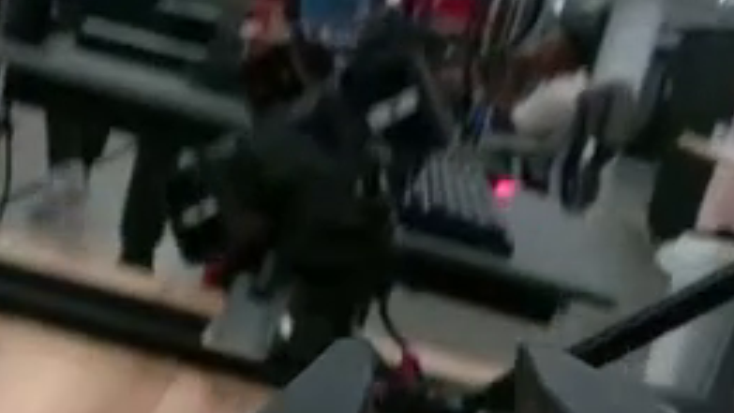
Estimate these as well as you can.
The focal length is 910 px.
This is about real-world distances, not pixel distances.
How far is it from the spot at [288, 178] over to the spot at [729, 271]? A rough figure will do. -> That's roughly 14 inches.
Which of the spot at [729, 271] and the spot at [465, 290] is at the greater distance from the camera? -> I'd go with the spot at [465, 290].
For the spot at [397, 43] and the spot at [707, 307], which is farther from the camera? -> The spot at [707, 307].
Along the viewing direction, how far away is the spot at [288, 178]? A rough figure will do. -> Maybe 19 inches.
